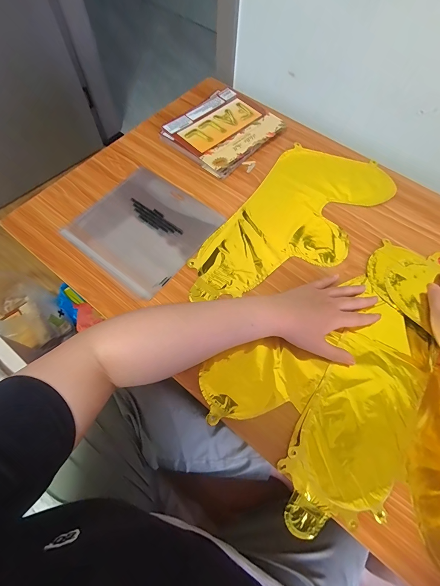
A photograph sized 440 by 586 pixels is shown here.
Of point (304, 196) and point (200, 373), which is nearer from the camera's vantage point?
point (200, 373)

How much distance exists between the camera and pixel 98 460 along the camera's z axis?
47.3cm

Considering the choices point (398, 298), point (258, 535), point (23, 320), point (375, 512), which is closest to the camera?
point (375, 512)

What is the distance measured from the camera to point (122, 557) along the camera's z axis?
239 millimetres

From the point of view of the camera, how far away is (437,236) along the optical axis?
1.605 ft

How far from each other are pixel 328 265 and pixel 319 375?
6.97 inches

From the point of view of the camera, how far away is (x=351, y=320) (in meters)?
0.40

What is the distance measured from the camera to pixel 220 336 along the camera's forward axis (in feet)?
1.18

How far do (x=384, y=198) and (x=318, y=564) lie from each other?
24.97 inches

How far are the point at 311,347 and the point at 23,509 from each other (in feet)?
1.09

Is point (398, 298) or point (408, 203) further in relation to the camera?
point (408, 203)

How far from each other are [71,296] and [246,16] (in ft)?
3.09

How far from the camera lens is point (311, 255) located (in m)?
0.46

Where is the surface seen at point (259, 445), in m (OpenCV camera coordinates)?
(0.049, 0.188, 0.348)

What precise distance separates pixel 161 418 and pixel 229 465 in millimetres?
166

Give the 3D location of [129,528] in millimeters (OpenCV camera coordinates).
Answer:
(-86, 223, 266)

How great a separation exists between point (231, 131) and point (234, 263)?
11.14 inches

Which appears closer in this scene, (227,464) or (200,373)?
(200,373)

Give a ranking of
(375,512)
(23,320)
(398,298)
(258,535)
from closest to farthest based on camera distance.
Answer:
(375,512) → (398,298) → (258,535) → (23,320)

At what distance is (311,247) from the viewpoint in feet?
1.53

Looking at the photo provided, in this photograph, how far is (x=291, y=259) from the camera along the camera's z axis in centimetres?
45.8

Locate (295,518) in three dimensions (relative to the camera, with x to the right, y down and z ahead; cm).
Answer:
(8.6, 25.8, 32.2)

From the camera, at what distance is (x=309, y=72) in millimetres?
879
